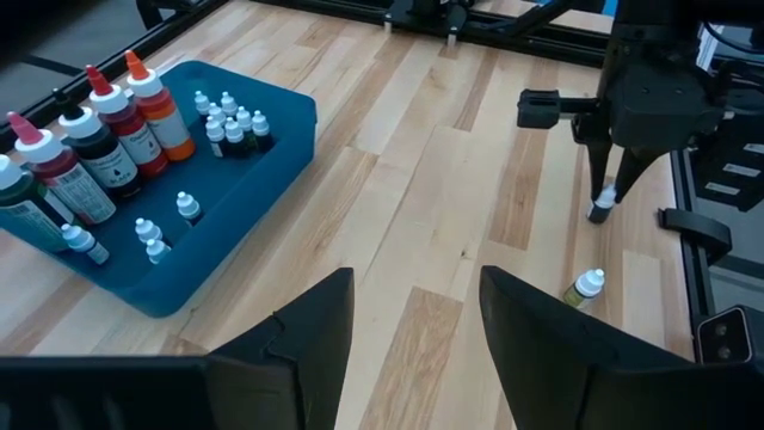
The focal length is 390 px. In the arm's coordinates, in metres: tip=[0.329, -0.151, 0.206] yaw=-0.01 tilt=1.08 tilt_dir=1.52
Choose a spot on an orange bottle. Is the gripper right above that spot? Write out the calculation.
Orange bottle: pixel (155, 102)
Spot straight below the gripper: below the image
Offset right in the image ≈ -0.230 m
Offset up in the image ≈ 0.279 m
Image right, in the arm's axes = (cos(yaw), sin(yaw)) = (cos(-0.01), sin(-0.01)) = (1.000, -0.010)
Image up, in the arm's axes = (-sin(yaw), cos(yaw)) = (0.010, 1.000)
Move = offset right × image right + offset up × image up = -0.230 × (1.000, -0.010) + 0.279 × (0.010, 1.000) = (-0.227, 0.281) m
Goal = tip + move = (0.329, -0.151) + (-0.227, 0.281) = (0.102, 0.130) m
Length of the move = √((-0.227)² + 0.281²) = 0.361 m
Lined up (within 0.02 m)? 0.361 ≥ 0.02, so no
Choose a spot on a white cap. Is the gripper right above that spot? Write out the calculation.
White cap: pixel (189, 208)
Spot straight below the gripper: below the image
Offset right in the image ≈ -0.177 m
Offset up in the image ≈ 0.180 m
Image right, in the arm's axes = (cos(yaw), sin(yaw)) = (cos(-0.01), sin(-0.01)) = (1.000, -0.010)
Image up, in the arm's axes = (-sin(yaw), cos(yaw)) = (0.010, 1.000)
Move = offset right × image right + offset up × image up = -0.177 × (1.000, -0.010) + 0.180 × (0.010, 1.000) = (-0.175, 0.182) m
Goal = tip + move = (0.329, -0.151) + (-0.175, 0.182) = (0.154, 0.031) m
Length of the move = √((-0.175)² + 0.182²) = 0.252 m
Lined up (within 0.02 m)? 0.252 ≥ 0.02, so no
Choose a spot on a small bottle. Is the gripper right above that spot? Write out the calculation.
Small bottle: pixel (80, 240)
Spot straight below the gripper: below the image
Offset right in the image ≈ -0.257 m
Offset up in the image ≈ 0.142 m
Image right, in the arm's axes = (cos(yaw), sin(yaw)) = (cos(-0.01), sin(-0.01)) = (1.000, -0.010)
Image up, in the arm's axes = (-sin(yaw), cos(yaw)) = (0.010, 1.000)
Move = offset right × image right + offset up × image up = -0.257 × (1.000, -0.010) + 0.142 × (0.010, 1.000) = (-0.256, 0.145) m
Goal = tip + move = (0.329, -0.151) + (-0.256, 0.145) = (0.073, -0.006) m
Length of the move = √((-0.256)² + 0.145²) = 0.294 m
Lined up (within 0.02 m)? 0.294 ≥ 0.02, so no
